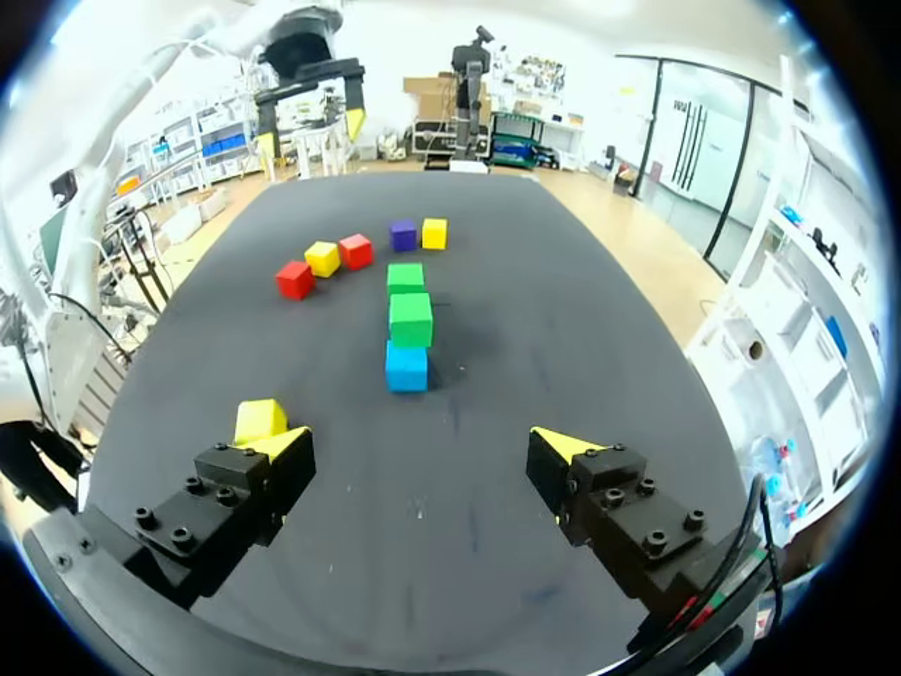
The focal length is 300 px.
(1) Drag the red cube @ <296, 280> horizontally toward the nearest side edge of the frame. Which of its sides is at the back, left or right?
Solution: Right.
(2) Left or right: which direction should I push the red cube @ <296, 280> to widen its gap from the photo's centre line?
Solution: Left.
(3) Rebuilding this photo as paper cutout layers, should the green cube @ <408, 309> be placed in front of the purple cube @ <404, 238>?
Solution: Yes.
